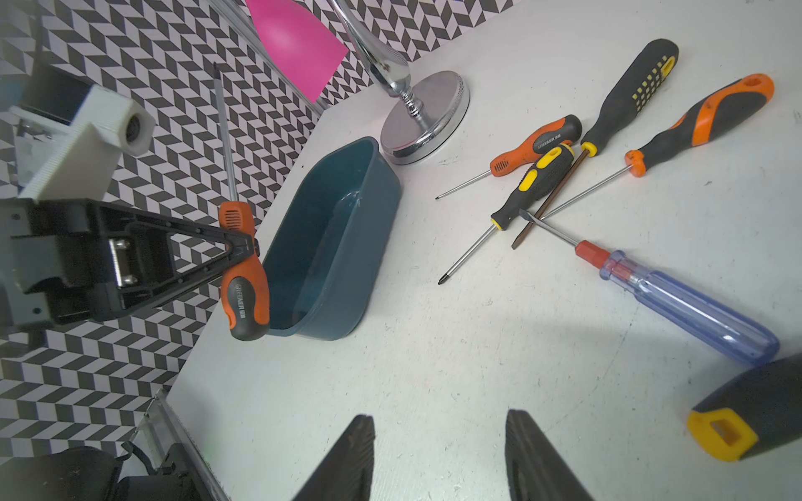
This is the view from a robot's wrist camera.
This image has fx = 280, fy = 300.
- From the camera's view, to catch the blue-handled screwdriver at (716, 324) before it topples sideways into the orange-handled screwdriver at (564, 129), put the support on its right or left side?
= left
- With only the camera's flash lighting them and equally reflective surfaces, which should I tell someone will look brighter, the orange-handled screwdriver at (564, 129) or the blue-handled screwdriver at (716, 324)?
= the blue-handled screwdriver
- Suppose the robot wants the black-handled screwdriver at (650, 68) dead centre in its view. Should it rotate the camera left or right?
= right
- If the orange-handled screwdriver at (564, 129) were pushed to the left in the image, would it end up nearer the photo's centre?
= yes
